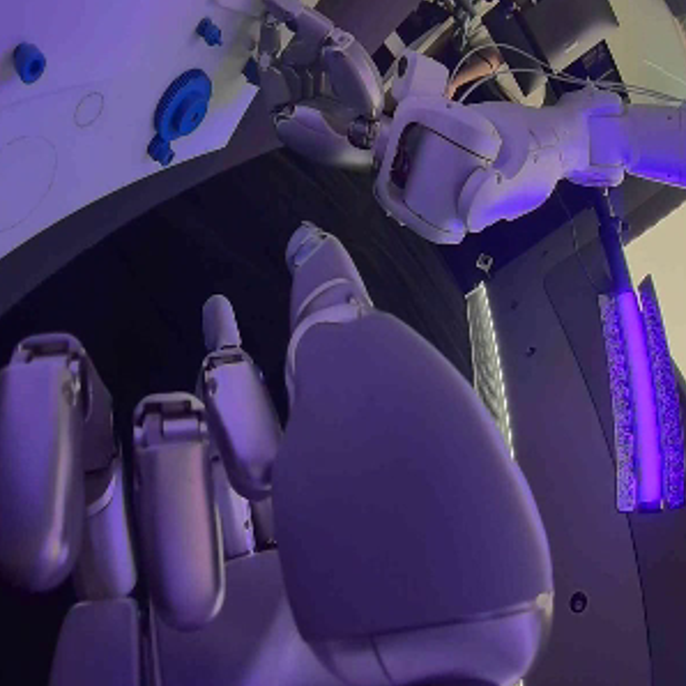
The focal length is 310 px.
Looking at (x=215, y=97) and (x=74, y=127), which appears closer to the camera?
(x=74, y=127)

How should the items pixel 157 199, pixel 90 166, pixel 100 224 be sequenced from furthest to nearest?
1. pixel 157 199
2. pixel 100 224
3. pixel 90 166

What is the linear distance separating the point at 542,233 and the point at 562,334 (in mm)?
1088

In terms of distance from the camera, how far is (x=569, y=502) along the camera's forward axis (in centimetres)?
122.7

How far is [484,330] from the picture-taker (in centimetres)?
244.4

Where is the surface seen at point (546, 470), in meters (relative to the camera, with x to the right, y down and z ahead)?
(1.106, 0.525, 1.416)

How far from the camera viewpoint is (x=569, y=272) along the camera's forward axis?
2018mm

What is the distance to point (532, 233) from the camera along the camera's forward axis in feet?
8.291

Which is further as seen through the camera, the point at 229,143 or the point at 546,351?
the point at 546,351

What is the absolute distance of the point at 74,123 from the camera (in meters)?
0.139

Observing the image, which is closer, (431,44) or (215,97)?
(215,97)

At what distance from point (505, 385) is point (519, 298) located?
0.721 meters

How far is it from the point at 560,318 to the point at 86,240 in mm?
2417

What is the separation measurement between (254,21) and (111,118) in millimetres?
154

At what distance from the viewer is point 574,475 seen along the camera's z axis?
1281 mm

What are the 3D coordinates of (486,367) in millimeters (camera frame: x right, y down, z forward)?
(1084, 134, 2201)

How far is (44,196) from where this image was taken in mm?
153

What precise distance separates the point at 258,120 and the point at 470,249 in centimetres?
267.8

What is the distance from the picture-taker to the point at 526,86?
1.139 metres

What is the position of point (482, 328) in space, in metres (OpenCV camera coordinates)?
(1.176, -0.110, 2.486)

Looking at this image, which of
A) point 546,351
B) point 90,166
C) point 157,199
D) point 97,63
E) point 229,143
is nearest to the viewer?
point 97,63

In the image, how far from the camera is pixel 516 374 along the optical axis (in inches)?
76.18

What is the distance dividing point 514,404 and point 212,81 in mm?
2054
